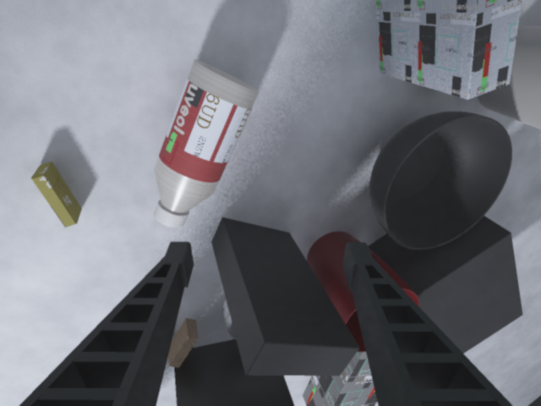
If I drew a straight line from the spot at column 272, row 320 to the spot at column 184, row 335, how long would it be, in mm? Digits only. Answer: 203
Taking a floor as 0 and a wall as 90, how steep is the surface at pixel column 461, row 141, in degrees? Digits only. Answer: 51
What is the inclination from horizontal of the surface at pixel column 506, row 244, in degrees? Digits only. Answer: 0
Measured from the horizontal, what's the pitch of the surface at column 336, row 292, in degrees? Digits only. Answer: 88
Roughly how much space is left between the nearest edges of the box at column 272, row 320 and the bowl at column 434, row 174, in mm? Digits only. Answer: 88
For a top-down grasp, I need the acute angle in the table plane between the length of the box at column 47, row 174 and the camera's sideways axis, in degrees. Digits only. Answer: 78
